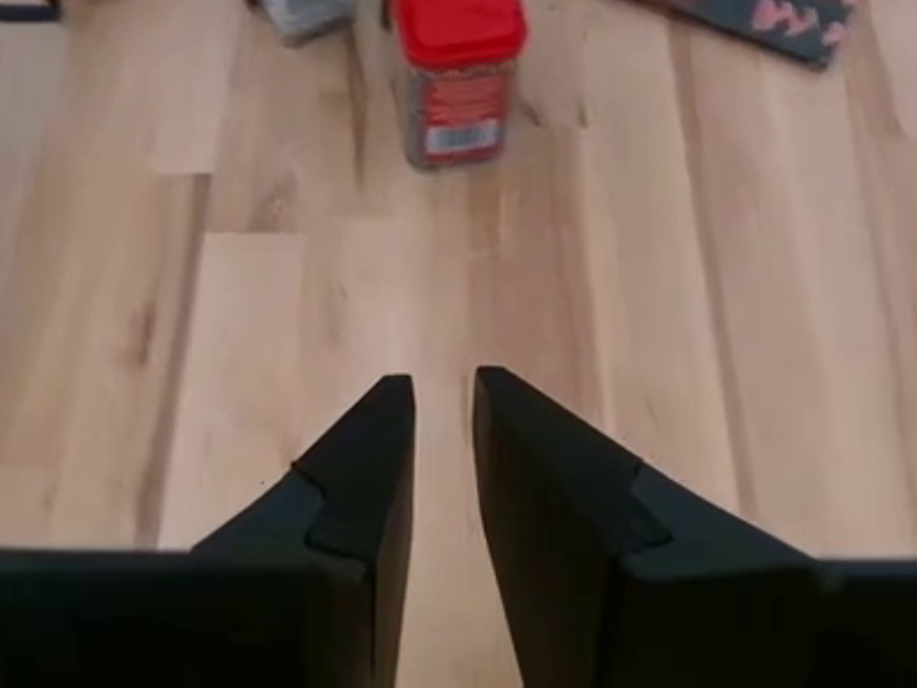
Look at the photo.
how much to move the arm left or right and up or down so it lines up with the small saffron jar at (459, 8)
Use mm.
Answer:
Right by 19 mm; up by 55 mm.
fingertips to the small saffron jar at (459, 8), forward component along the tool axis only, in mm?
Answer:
208 mm.
